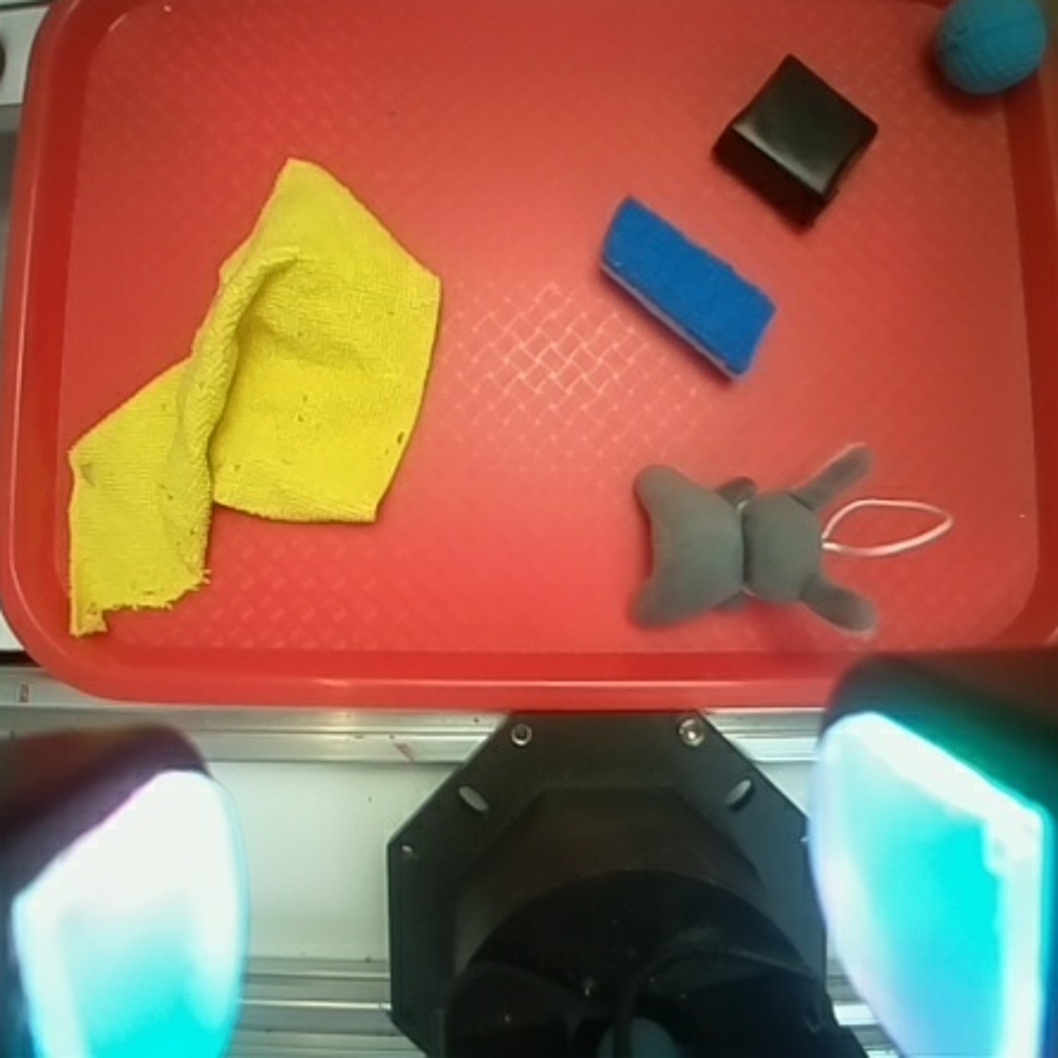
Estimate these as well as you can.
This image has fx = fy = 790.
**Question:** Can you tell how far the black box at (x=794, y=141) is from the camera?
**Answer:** 28.6 centimeters

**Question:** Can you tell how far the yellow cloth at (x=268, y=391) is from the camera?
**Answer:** 29.1 centimeters

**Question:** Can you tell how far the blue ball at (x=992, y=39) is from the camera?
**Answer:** 27.9 centimeters

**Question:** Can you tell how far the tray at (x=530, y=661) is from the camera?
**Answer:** 28.7 centimeters

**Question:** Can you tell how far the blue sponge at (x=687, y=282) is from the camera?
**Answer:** 28.2 centimeters

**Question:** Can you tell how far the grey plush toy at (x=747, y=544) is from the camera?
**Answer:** 26.5 centimeters

